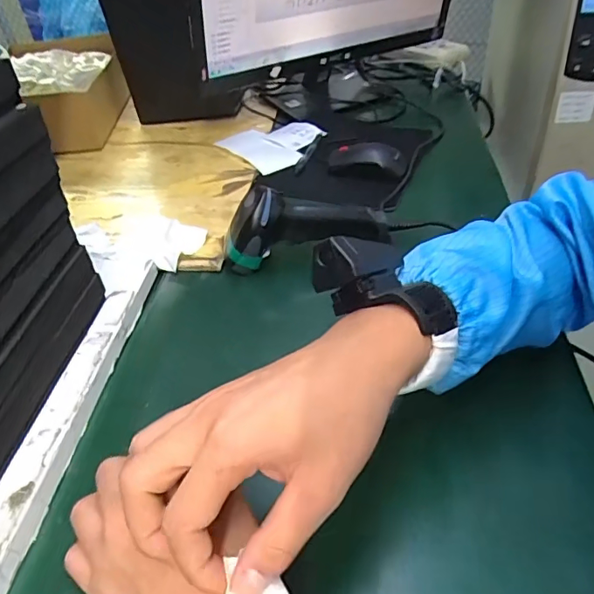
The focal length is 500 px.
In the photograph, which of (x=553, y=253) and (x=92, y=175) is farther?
(x=92, y=175)

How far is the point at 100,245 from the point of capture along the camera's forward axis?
582 mm

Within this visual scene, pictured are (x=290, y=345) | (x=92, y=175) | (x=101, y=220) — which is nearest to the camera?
(x=290, y=345)

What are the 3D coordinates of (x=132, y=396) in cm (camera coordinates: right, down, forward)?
(-13.5, 8.1, 41.1)

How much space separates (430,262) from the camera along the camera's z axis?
1.095 ft

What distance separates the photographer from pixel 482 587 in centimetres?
29.6

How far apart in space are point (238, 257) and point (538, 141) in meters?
0.546

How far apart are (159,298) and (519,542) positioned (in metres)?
0.367

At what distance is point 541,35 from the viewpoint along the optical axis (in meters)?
0.733

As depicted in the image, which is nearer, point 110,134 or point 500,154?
point 110,134

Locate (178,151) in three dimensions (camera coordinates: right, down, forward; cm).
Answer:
(-18.6, -22.8, 78.4)

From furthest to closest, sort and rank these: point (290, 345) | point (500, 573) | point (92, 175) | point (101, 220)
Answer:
point (92, 175), point (101, 220), point (290, 345), point (500, 573)

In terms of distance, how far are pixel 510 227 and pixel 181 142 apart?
0.596 m

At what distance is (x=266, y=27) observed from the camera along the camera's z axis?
76.8 centimetres

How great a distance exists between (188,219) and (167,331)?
0.644ft

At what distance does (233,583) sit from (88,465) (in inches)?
6.84

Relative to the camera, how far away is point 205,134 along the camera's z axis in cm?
81.6

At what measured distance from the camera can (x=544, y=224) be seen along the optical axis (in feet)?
1.235

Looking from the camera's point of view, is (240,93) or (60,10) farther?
(60,10)

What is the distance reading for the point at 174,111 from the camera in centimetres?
85.9

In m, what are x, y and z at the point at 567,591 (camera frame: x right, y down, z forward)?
(0.154, 0.168, 0.290)

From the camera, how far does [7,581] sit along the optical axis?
30.2cm

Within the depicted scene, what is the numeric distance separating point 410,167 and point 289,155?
0.620ft
